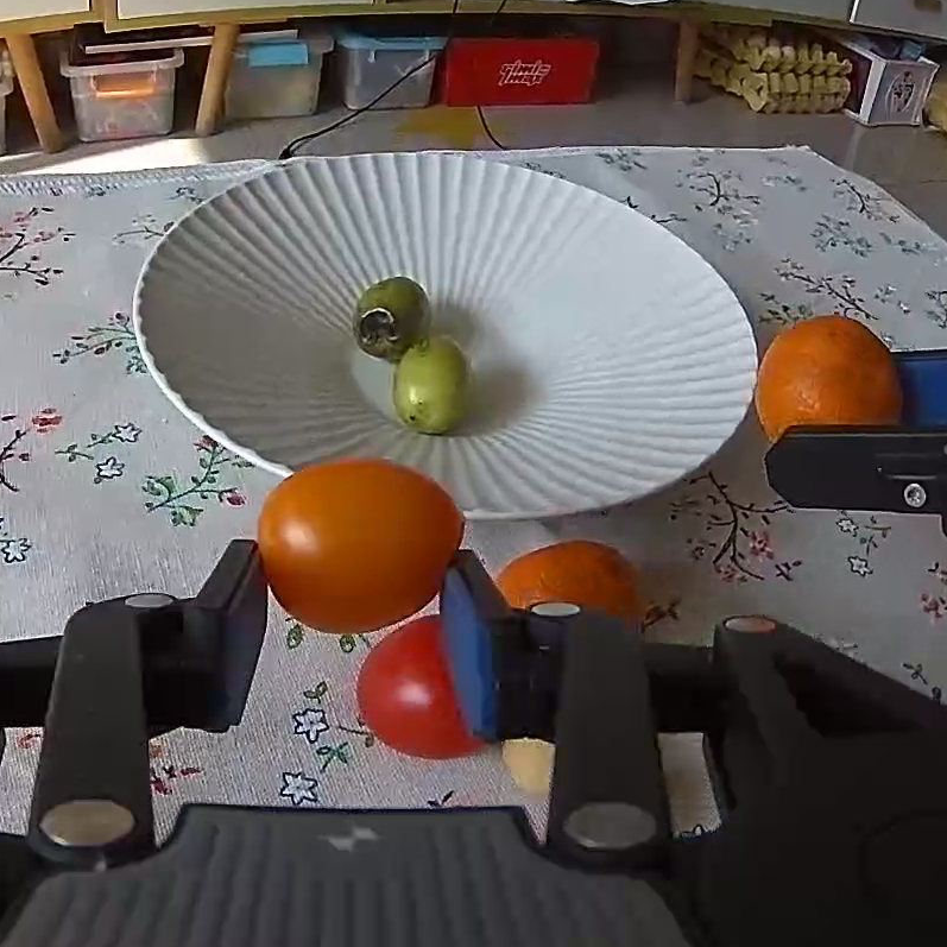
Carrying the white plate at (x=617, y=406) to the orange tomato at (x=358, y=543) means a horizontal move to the left in the frame.
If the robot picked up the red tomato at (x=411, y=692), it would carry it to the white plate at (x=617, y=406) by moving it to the right in the frame.
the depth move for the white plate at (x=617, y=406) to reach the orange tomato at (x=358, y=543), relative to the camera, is closer
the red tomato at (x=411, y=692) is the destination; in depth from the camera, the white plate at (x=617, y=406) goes closer
